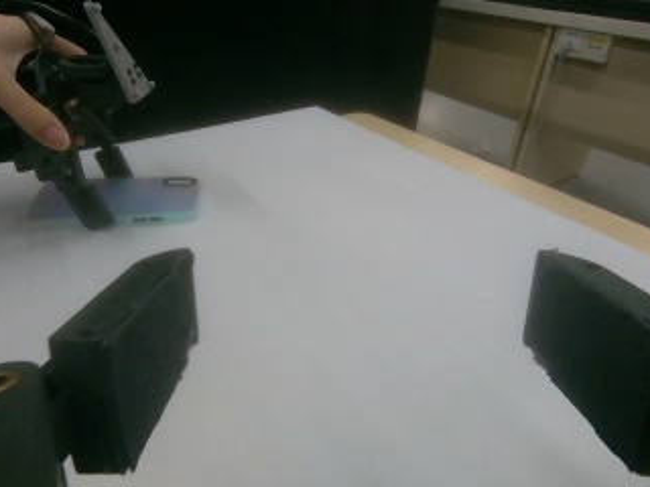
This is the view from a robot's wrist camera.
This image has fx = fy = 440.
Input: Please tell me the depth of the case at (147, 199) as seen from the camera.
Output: 41.5 cm from the camera.
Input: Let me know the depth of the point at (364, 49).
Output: Looks like 153.6 cm.
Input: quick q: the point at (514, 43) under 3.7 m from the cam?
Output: Yes.
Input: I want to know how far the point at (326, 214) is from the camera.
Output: Depth: 41.5 cm.
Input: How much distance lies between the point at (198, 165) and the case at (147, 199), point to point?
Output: Around 9.1 cm, point to point.
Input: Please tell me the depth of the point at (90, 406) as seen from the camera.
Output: 6.4 cm, roughly.
